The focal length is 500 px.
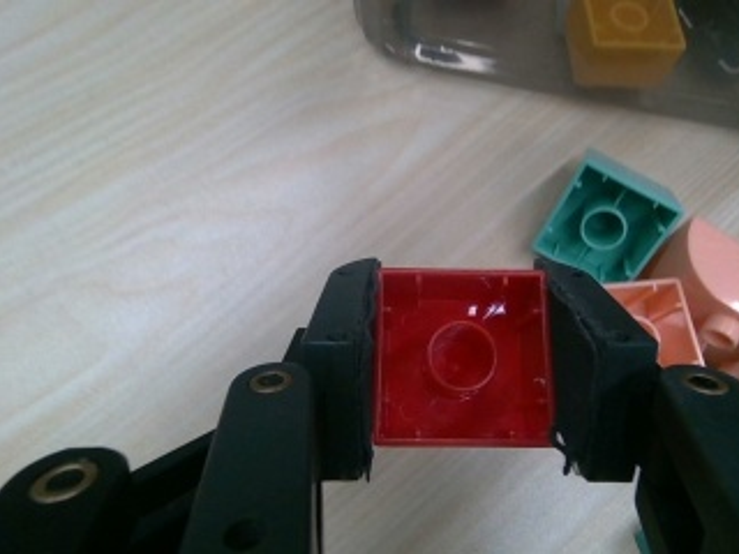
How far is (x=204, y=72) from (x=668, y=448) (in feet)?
0.626

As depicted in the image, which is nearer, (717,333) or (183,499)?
(183,499)

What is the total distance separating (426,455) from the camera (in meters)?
0.143

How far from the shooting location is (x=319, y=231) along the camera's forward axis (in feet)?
0.550

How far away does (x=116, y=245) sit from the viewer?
0.168 m

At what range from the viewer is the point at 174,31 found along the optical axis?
0.199 meters

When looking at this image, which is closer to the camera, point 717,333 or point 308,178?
point 717,333

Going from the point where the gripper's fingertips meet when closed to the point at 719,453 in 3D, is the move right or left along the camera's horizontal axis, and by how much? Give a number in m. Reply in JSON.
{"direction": "right", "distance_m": 0.021}

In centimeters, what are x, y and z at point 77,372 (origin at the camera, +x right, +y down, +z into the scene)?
(-8.5, 2.8, 15.5)

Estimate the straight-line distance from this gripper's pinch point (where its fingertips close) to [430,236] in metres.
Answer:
0.058

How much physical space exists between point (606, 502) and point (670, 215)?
0.084m

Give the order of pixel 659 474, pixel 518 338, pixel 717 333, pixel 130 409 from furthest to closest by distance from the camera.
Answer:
pixel 130 409
pixel 717 333
pixel 518 338
pixel 659 474

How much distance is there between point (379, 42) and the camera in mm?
188

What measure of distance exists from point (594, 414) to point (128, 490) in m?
0.064

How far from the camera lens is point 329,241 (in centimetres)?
16.7

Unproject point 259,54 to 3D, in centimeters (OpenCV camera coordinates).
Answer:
(-4.1, -8.5, 19.4)

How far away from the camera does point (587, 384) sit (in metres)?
0.075

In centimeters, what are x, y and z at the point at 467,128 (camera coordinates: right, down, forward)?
(3.6, -5.4, 18.1)

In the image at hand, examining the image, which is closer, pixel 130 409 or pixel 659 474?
pixel 659 474

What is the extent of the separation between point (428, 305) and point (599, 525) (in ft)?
0.299

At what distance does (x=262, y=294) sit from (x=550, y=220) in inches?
3.62

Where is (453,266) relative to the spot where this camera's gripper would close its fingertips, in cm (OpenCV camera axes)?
(0.8, -1.1, 5.0)

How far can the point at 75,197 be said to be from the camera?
17.5cm

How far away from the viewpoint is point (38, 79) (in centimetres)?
19.1

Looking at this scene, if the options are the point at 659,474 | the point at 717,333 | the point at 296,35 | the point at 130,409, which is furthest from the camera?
the point at 296,35

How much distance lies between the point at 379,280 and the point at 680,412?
0.055 m

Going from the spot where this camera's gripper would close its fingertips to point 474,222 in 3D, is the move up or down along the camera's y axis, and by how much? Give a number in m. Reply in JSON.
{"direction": "up", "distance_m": 0.026}
